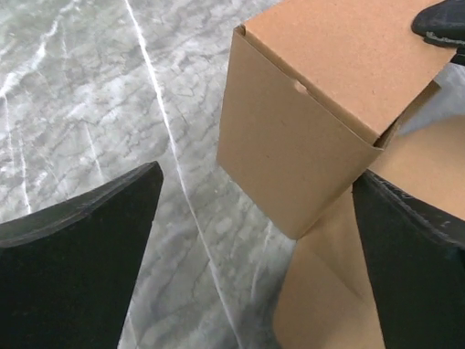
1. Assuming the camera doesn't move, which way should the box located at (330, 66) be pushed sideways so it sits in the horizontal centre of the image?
Left.
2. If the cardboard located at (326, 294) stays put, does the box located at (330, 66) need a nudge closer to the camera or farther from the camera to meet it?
Farther.
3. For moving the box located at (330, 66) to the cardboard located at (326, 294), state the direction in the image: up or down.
Down.
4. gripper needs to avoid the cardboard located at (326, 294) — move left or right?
Left.
